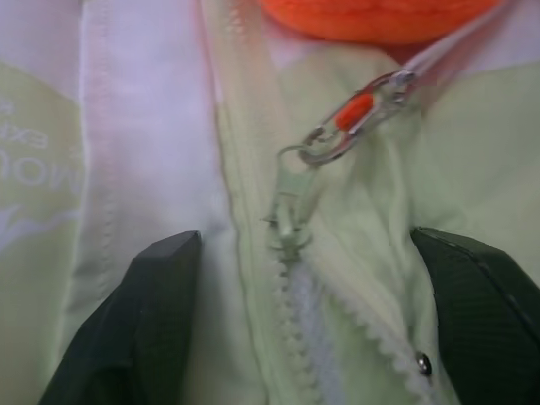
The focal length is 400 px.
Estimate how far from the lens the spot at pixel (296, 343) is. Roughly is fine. About 86 millimeters.
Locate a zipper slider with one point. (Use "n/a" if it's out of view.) (288, 219)
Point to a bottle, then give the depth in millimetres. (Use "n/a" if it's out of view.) n/a
